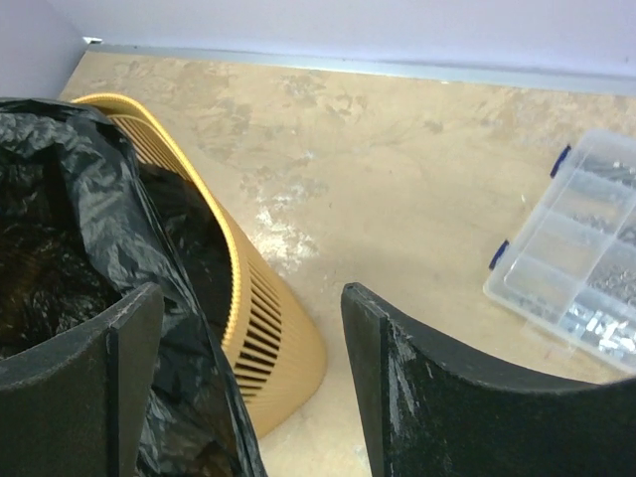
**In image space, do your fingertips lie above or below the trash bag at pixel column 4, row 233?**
below

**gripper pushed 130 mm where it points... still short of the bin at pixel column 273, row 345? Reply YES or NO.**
NO

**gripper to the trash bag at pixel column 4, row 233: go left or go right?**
left

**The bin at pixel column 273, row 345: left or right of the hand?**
right

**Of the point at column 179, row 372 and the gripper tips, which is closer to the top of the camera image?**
the gripper tips

